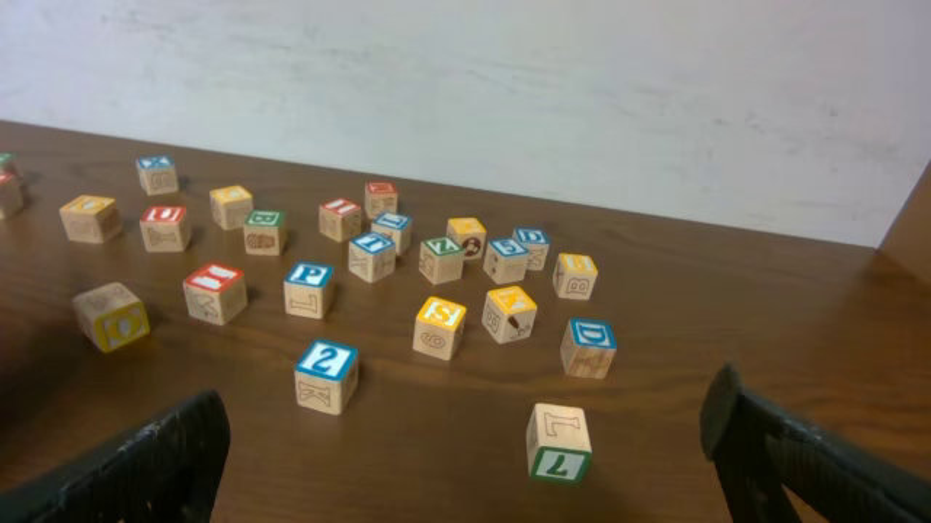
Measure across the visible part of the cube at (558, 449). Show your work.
Actual size: about 4.2 cm
Endpoints: (558, 406), (558, 481)
Size in the image = 481 - 406 = 75 px
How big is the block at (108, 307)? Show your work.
Actual size: about 4.2 cm
Endpoints: (100, 286), (123, 344)
Size in the image = sqrt((123 - 100)^2 + (344 - 286)^2) = 62 px
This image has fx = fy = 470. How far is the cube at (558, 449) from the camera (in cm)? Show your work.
Depth = focal length * actual size / size in the image = 470 * 4.2 / 75 = 26.3 cm
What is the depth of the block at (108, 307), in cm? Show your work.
Depth = focal length * actual size / size in the image = 470 * 4.2 / 62 = 31.8 cm
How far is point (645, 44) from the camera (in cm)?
52.7
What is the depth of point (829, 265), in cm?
58.1
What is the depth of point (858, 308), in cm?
49.9
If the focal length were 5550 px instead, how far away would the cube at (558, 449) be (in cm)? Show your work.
Depth = focal length * actual size / size in the image = 5550 * 4.2 / 75 = 310.8 cm
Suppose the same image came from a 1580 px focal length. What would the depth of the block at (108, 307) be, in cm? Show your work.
Depth = focal length * actual size / size in the image = 1580 * 4.2 / 62 = 107.0 cm
